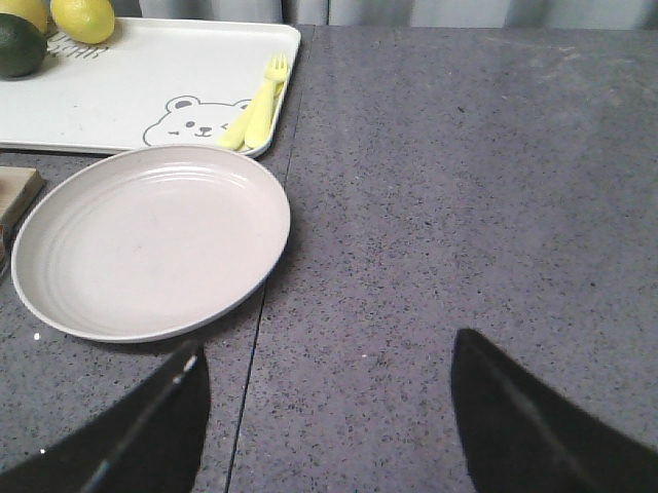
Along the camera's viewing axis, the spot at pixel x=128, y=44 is 630 mm out.
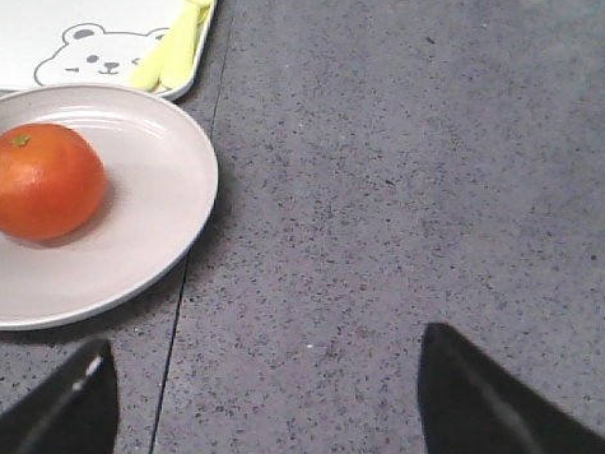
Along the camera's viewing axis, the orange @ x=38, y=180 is 342 mm out.
